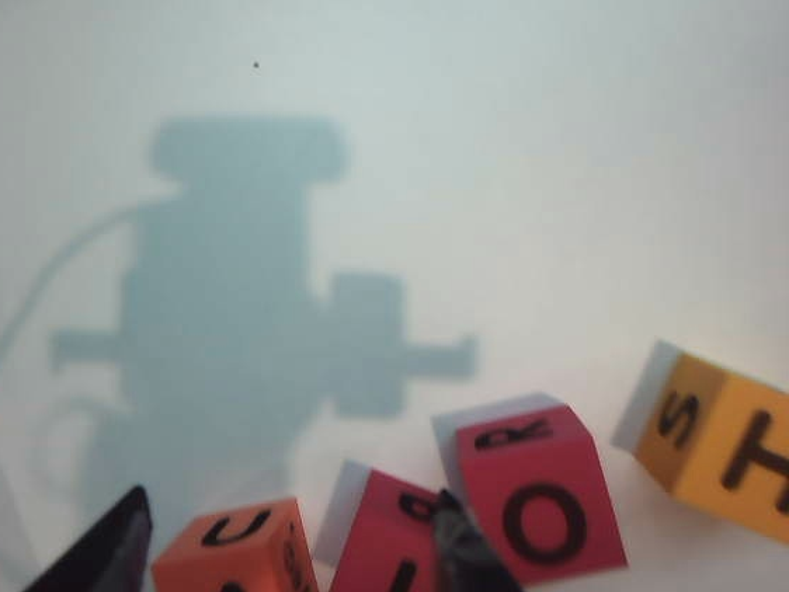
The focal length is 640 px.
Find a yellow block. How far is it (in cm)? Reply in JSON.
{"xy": [718, 441], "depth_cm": 21.8}
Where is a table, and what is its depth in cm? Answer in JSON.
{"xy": [454, 90], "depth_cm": 27.8}
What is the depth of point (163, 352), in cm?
30.9
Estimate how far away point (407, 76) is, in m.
0.28
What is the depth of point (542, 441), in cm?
23.4
